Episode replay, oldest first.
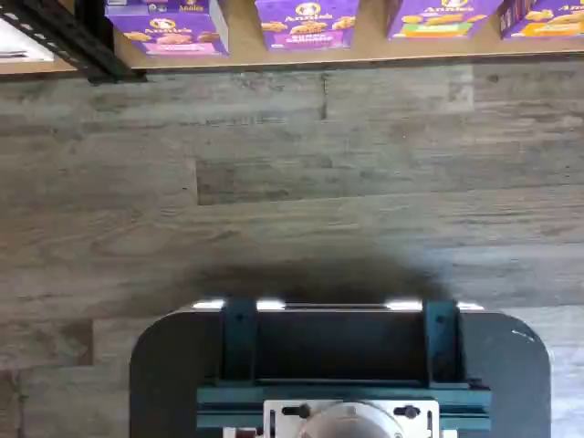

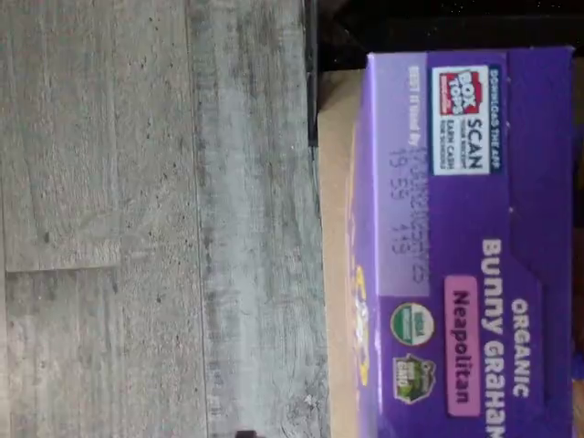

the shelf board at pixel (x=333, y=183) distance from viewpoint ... 32.9 cm.
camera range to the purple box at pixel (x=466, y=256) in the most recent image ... 12.5 cm.
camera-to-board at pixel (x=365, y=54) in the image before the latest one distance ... 92.4 cm.
